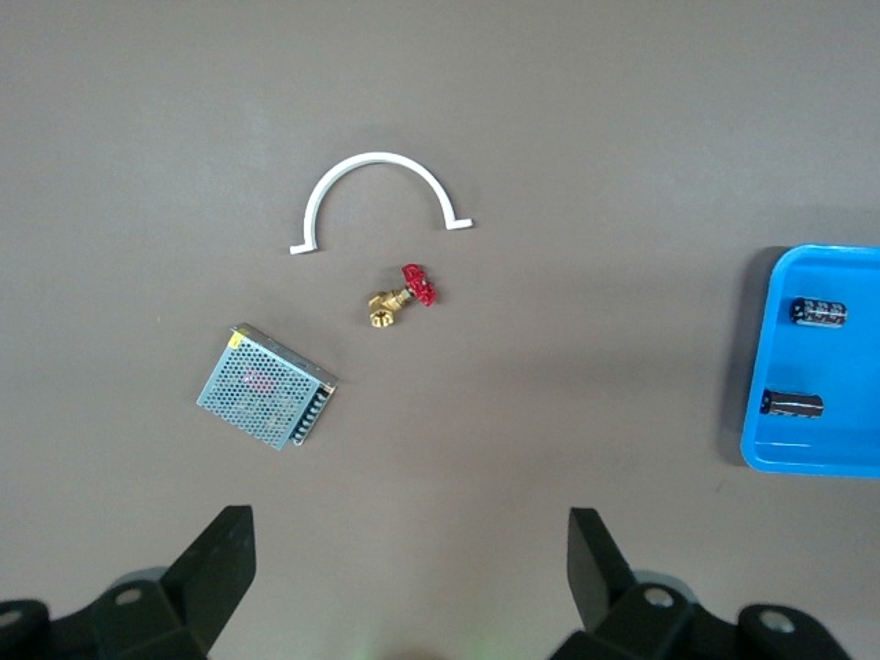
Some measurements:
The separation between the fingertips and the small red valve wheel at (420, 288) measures 414 mm.
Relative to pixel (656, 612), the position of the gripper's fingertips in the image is higher.
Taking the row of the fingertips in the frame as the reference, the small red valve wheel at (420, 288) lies above it.
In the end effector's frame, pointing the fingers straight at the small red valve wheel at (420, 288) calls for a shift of 16 mm to the left and 77 mm up.
